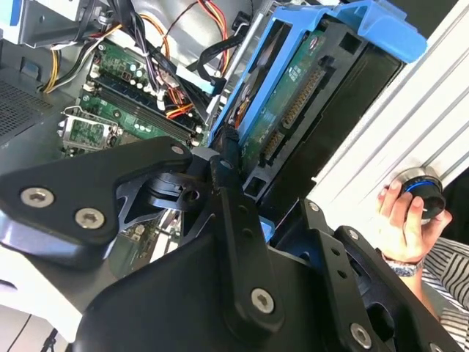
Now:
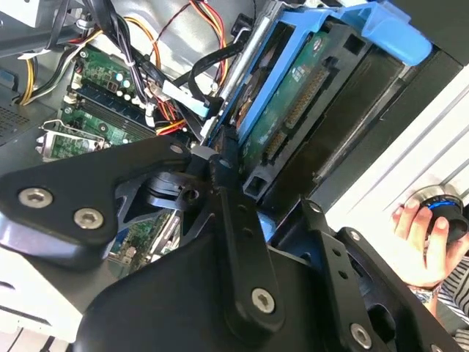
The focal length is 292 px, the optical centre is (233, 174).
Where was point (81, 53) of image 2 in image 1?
[99, 46]
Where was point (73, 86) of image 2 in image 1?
[92, 76]
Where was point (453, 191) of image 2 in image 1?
[433, 173]
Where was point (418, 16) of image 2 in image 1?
hidden
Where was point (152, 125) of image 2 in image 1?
[163, 108]
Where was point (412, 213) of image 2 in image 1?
[395, 193]
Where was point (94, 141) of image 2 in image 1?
[108, 126]
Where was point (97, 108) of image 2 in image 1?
[112, 95]
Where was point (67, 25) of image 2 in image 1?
[90, 21]
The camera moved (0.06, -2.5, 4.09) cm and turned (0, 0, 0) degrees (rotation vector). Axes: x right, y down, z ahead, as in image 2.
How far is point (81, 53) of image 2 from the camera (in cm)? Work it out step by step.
Same point in image 1: (99, 46)
Lens distortion: small
Without the rotation = (99, 46) rotated by (0, 0, 0) degrees = (99, 46)
Disparity in x = 99 − 81 = 18 px
Pixels from centre = 99 − 233 = -134 px
Depth = (focal length × move right − pixels from centre × move ahead) / disparity = (292 × 0.06 − (-134) × 4.09) / 18 = (17.52 − (-548.06)) / 18 = 565.58 / 18 = 31.4 cm
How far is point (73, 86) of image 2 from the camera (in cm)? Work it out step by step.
Same point in image 1: (92, 76)
Lens distortion: small
Without the rotation = (92, 76) rotated by (0, 0, 0) degrees = (92, 76)
Disparity in x = 92 − 73 = 19 px
Pixels from centre = 92 − 233 = -141 px
Depth = (focal length × move right − pixels from centre × move ahead) / disparity = (292 × 0.06 − (-141) × 4.09) / 19 = (17.52 − (-576.69)) / 19 = 594.21 / 19 = 31.3 cm
